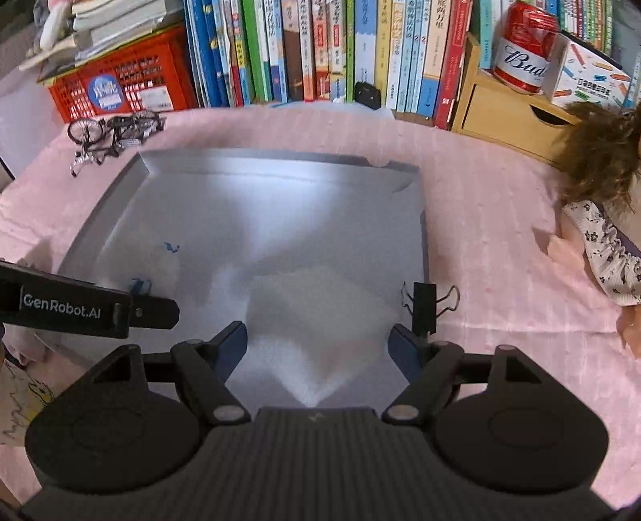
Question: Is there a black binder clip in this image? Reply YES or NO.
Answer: YES.

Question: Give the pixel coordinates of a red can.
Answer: [525, 52]

